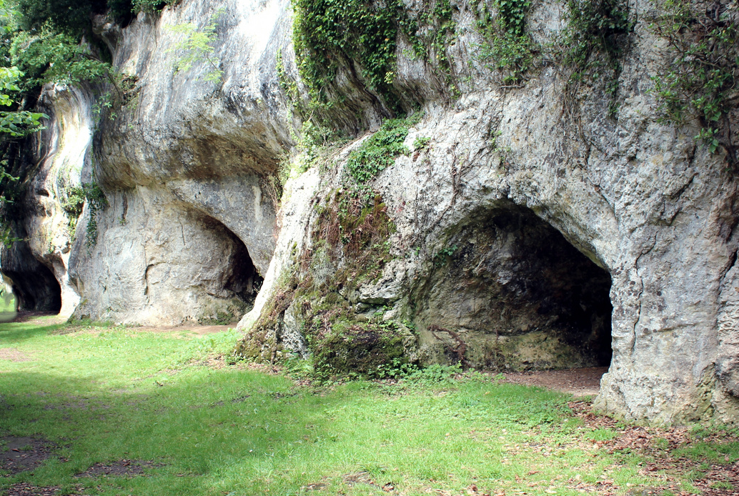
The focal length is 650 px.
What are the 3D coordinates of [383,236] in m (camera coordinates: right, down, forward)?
(0.24, -0.21, 11.91)

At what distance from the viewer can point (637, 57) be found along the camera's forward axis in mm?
8245

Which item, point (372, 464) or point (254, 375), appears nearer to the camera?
point (372, 464)

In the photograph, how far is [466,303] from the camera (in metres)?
12.2

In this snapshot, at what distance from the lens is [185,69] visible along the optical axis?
17498 millimetres

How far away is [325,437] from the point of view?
332 inches

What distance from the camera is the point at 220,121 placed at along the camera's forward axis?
56.7 ft

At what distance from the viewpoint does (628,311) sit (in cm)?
874

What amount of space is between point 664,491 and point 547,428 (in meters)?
2.21

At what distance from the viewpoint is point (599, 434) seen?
808 centimetres

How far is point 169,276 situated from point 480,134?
14056 mm

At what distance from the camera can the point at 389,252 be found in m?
11.8

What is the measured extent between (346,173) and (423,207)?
2.04 metres

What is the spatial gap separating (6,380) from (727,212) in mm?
12743

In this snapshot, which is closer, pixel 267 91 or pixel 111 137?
pixel 267 91

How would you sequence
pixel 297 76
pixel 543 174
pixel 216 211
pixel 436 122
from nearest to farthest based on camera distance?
pixel 543 174 < pixel 436 122 < pixel 297 76 < pixel 216 211

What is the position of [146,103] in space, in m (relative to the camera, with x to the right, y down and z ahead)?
(-6.75, -4.36, 19.32)

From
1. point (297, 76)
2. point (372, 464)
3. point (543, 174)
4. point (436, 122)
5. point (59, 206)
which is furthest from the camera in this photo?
point (59, 206)

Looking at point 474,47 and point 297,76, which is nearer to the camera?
point 474,47

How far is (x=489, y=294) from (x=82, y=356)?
32.7 feet

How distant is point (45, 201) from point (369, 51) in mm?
18714

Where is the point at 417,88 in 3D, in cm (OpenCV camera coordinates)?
(88, -298, 1216)

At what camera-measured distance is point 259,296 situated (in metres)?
15.4
